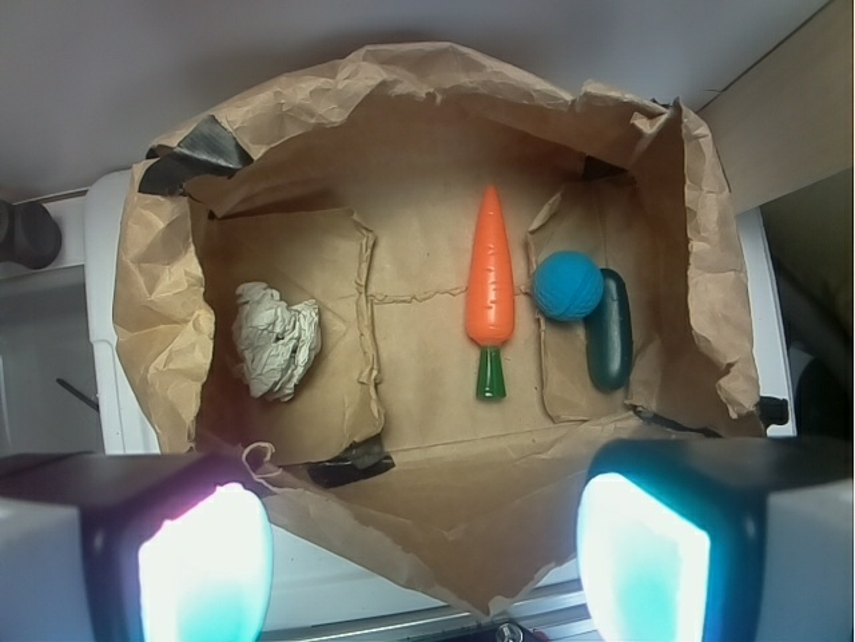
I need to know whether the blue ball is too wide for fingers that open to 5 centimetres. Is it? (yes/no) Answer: No.
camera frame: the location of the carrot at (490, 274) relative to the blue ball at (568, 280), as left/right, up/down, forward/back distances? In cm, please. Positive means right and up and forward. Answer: [-3.7, 0.5, 1.8]
